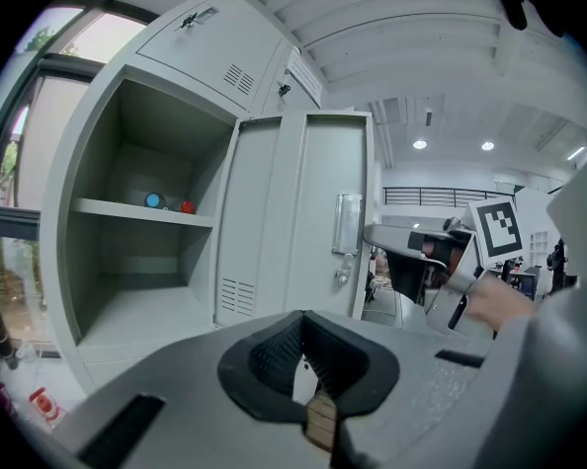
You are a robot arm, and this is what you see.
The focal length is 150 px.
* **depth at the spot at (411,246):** 130 millimeters
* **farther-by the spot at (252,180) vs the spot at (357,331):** 182 millimeters
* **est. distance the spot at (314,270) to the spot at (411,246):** 128 millimeters
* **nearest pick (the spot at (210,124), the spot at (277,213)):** The spot at (277,213)
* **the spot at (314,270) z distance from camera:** 209 millimeters
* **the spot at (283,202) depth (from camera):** 224 millimeters
